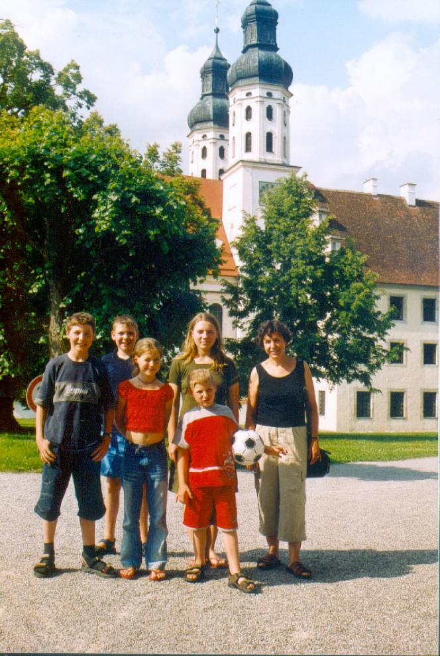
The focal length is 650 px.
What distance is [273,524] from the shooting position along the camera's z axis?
4.66 metres

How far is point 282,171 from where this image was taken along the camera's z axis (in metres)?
8.52

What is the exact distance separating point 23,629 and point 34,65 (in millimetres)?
4720

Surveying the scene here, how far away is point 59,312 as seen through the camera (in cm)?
780

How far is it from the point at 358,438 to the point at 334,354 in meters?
1.96

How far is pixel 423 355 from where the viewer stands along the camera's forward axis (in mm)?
5445

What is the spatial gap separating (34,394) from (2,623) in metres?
1.47

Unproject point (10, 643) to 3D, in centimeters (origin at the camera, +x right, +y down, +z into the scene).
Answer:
(-108, 164, 338)

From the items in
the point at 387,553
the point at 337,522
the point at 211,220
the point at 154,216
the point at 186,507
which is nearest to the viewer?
the point at 186,507

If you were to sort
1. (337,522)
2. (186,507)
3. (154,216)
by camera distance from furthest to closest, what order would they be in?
(154,216) → (337,522) → (186,507)

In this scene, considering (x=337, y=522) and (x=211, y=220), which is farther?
(x=211, y=220)

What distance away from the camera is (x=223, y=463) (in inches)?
167

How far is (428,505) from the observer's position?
7270 millimetres

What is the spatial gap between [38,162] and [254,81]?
3.72 metres

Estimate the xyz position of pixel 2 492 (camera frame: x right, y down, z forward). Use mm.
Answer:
(-2632, 1987, 7875)

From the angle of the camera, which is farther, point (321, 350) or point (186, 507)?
point (321, 350)

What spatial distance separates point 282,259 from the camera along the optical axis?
1048 centimetres

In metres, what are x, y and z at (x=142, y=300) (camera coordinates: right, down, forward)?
(-1.13, -0.41, 9.54)

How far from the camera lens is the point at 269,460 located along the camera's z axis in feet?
15.2

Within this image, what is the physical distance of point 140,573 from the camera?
14.5 feet

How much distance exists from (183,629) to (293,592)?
86 cm

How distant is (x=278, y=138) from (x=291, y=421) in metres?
3.12

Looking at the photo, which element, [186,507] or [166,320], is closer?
[186,507]
